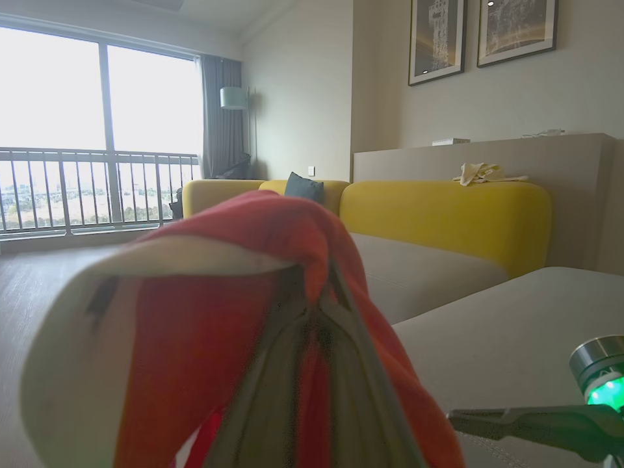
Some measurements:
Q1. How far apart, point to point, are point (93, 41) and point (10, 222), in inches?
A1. 68.3 inches or so.

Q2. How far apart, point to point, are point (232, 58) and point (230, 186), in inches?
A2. 63.5 inches or so.

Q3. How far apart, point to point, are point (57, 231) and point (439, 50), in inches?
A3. 133.7 inches or so.

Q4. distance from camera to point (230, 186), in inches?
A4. That's 107.5 inches.

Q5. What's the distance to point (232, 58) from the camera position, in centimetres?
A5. That's 336.2 centimetres.

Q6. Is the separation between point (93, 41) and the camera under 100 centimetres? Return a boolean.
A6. false

